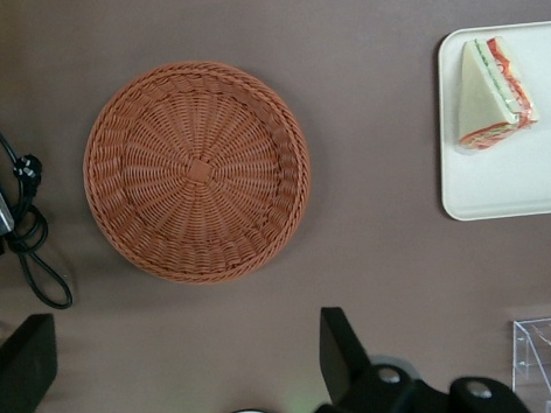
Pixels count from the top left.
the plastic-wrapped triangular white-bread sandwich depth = 54.9 cm
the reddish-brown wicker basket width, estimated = 28.9 cm
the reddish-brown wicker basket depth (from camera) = 62.5 cm
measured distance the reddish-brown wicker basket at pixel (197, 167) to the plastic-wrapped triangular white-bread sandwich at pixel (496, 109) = 38.8 cm
